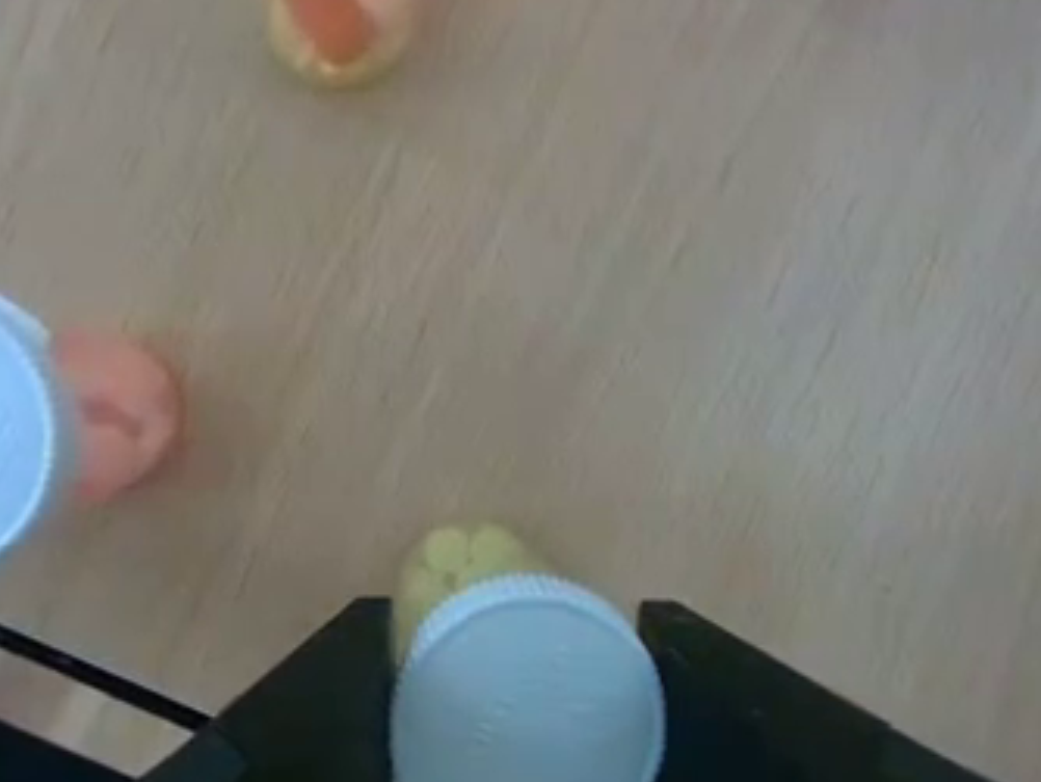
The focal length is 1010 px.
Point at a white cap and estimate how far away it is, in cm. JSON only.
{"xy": [531, 705], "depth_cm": 9.3}
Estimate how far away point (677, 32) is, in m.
0.15
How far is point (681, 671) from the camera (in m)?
0.09
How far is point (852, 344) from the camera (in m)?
0.15
